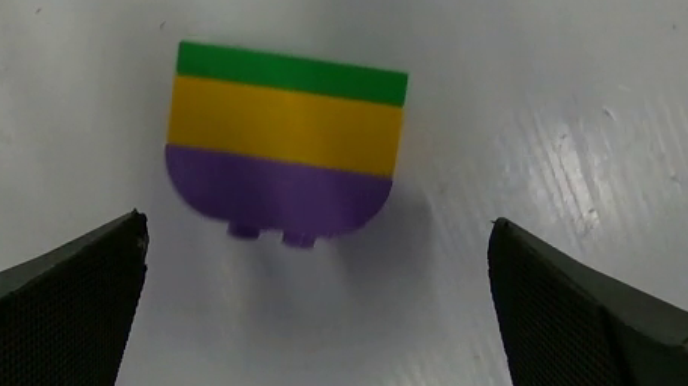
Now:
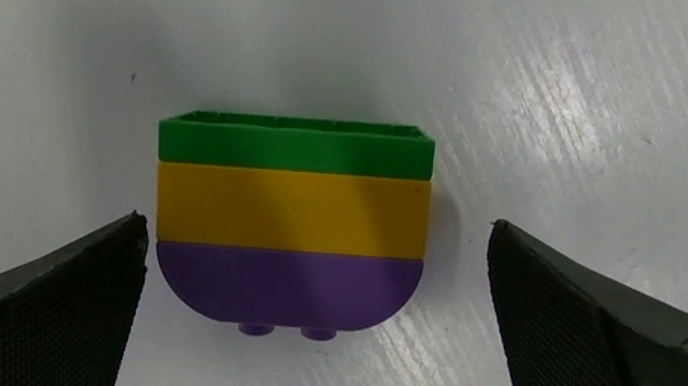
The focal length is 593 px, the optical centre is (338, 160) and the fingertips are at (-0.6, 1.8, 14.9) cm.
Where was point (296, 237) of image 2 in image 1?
[285, 148]
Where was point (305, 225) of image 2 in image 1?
[294, 138]
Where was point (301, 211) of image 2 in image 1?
[291, 126]
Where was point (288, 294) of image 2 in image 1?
[275, 199]
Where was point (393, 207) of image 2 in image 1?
[371, 128]
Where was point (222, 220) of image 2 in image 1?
[223, 129]
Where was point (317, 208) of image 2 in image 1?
[306, 124]
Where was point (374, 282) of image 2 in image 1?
[351, 194]
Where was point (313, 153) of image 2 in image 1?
[306, 76]
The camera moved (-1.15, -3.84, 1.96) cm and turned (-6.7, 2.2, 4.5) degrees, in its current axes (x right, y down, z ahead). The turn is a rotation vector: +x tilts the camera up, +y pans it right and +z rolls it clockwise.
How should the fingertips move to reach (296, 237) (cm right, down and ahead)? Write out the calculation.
Match in image 1: (285, 148)
Lens distortion: small
Corrected for the turn = (285, 148) rotated by (6.7, -2.2, -4.5) degrees = (258, 83)
Disparity in y = 83 − 237 = -154 px
Pixels from centre = 83 − 160 = -77 px
Depth = (focal length × move down − pixels from centre × move ahead) ÷ disparity = (593 × (-3.84) − (-77) × 1.96) ÷ (-154) = (-2277.12 − (-150.92)) ÷ (-154) = -2126.2 ÷ (-154) = 13.8 cm
Right of the camera = (x − centre x) × depth ÷ focal length = (296 − 338) × 13.8 ÷ 593 = -1.0 cm
Down from the camera = (y − centre y) × depth ÷ focal length = (237 − 160) × 13.8 ÷ 593 = 1.8 cm
Offset = (right, down, depth) − fingertips = (-1.0, 1.8, 13.8) − (-0.6, 1.8, 14.9) = (-0.4, 0.0, -1.1) cm
Would closing now pinch that exact spot? yes
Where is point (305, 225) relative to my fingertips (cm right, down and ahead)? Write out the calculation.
Match in image 1: (294, 138)
Lens distortion: small
Corrected for the turn = (294, 138) rotated by (6.7, -2.2, -4.5) degrees = (266, 72)
Disparity in y = 72 − 225 = -153 px
Pixels from centre = 72 − 160 = -88 px
Depth = (focal length × move down − pixels from centre × move ahead) ÷ disparity = (593 × (-3.84) − (-88) × 1.96) ÷ (-153) = (-2277.12 − (-172.48)) ÷ (-153) = -2104.64 ÷ (-153) = 13.8 cm
Right of the camera = (x − centre x) × depth ÷ focal length = (305 − 338) × 13.8 ÷ 593 = -0.8 cm
Down from the camera = (y − centre y) × depth ÷ focal length = (225 − 160) × 13.8 ÷ 593 = 1.5 cm
Offset = (right, down, depth) − fingertips = (-0.8, 1.5, 13.8) − (-0.6, 1.8, 14.9) = (-0.2, -0.3, -1.1) cm
Would closing now pinch that exact spot? maybe
